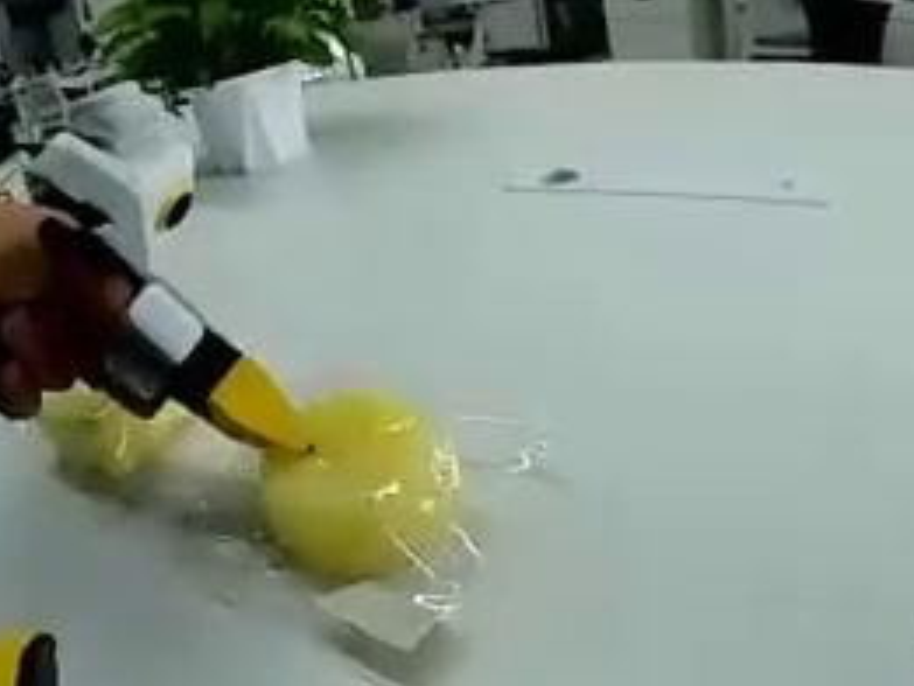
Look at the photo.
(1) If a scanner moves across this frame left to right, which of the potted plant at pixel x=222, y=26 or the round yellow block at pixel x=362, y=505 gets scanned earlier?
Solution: the potted plant
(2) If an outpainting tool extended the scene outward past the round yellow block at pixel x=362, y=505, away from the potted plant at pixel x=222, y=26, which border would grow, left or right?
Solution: right
